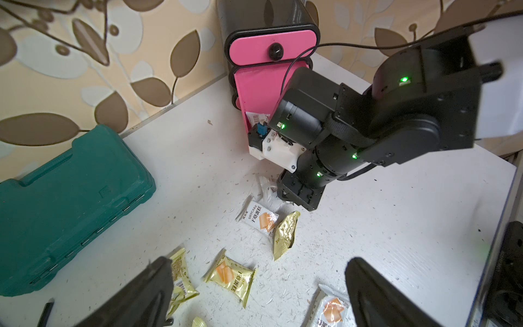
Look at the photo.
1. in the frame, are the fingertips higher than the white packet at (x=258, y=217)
No
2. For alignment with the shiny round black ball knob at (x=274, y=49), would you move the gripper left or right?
Right
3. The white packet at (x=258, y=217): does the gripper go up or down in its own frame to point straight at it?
Down
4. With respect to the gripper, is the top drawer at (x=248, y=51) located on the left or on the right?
Left
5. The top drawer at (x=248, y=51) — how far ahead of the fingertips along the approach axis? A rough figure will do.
35 cm
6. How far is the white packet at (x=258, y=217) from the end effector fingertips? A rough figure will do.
25 cm
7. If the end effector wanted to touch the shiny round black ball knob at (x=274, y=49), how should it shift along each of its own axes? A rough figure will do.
3 cm to the right, then 11 cm up, then 35 cm forward
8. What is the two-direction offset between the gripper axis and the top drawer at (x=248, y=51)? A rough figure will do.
2 cm to the left, then 11 cm up
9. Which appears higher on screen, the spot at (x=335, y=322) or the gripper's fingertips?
The gripper's fingertips
